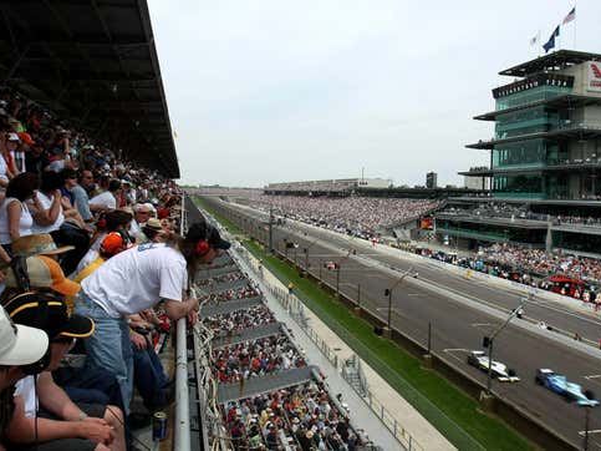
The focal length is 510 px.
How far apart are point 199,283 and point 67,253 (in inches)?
480

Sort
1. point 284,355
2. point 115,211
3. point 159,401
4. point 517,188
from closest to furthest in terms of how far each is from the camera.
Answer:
point 159,401, point 115,211, point 284,355, point 517,188

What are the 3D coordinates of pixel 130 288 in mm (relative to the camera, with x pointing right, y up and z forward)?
(-1255, -466, 3839)

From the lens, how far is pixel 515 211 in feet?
201

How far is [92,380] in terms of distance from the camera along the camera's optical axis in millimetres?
3477

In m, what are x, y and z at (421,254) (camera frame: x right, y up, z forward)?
(14.35, -3.48, 59.41)

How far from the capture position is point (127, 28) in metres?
14.2

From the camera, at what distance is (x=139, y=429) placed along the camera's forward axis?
3988 millimetres

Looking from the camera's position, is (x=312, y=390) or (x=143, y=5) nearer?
(x=312, y=390)

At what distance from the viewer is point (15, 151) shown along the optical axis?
8.96 meters

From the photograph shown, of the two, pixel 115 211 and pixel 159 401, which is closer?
pixel 159 401

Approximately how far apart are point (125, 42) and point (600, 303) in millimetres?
33237

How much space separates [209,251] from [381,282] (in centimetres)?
4010

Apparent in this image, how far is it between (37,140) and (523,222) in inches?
2109

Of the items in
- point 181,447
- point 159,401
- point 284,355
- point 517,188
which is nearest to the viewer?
point 181,447

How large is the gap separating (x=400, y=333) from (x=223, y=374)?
19238 millimetres

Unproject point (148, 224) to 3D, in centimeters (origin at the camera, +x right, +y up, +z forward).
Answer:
(-177, 1, 608)

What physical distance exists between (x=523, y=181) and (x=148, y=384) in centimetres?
6759

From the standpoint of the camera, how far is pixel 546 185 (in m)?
61.8

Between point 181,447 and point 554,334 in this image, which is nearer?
point 181,447

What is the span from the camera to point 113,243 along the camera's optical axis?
4.97 metres

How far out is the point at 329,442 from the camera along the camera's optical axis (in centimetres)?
867

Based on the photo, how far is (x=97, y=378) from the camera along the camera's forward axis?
348 cm
